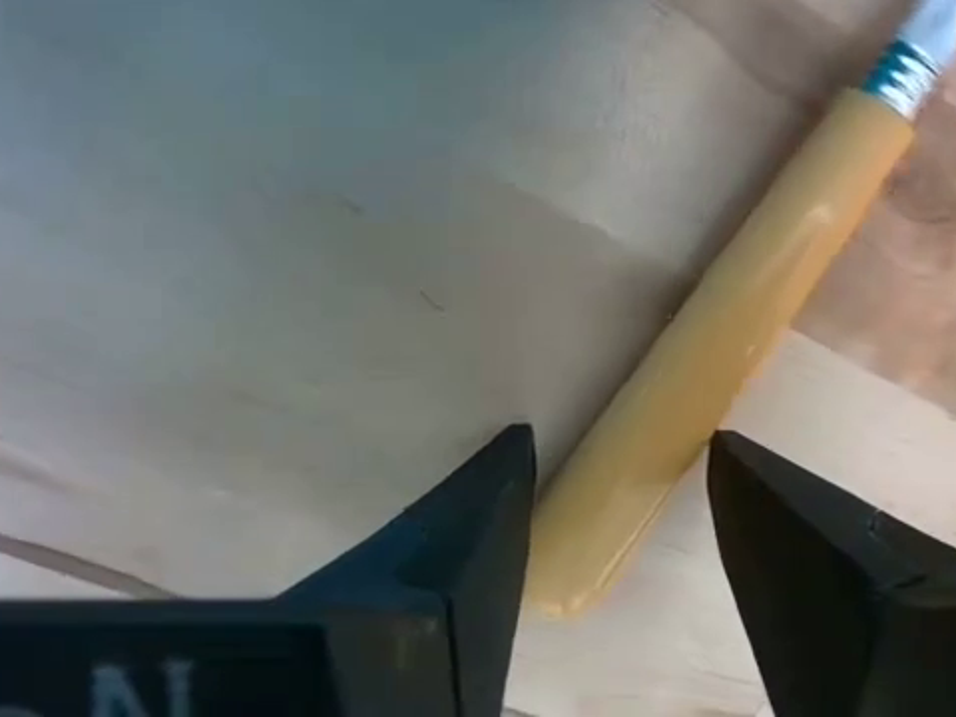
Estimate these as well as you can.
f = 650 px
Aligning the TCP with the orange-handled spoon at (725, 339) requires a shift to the right.
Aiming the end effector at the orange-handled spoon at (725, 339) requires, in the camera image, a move up.
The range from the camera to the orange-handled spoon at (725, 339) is 10 centimeters.
